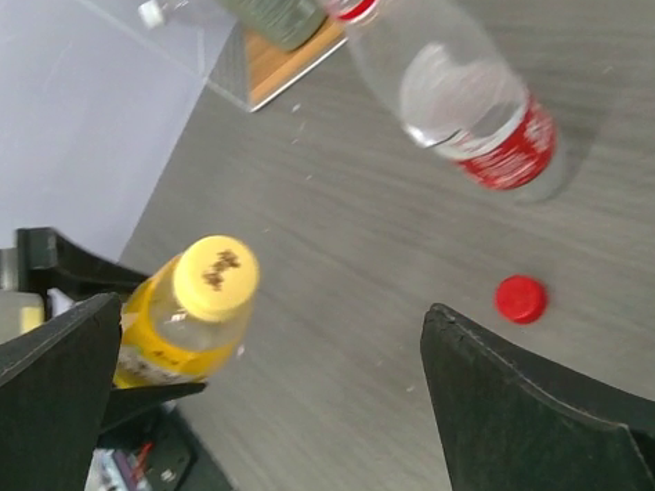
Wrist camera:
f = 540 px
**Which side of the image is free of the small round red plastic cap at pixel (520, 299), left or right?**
Left.

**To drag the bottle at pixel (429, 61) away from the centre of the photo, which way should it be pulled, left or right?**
Right.

